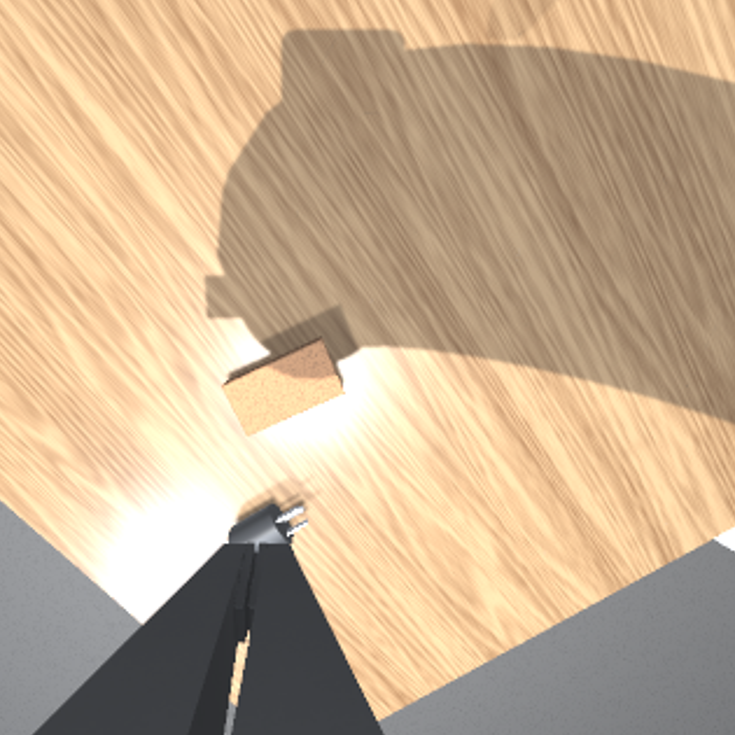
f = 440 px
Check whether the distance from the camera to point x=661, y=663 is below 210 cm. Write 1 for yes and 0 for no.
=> 1
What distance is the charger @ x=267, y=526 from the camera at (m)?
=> 0.29 m.
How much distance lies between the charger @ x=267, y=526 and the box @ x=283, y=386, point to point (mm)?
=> 99 mm.
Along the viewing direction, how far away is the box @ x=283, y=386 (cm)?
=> 28 cm.
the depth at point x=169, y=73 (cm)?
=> 28 cm.
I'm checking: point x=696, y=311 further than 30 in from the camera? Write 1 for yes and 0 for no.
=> 0
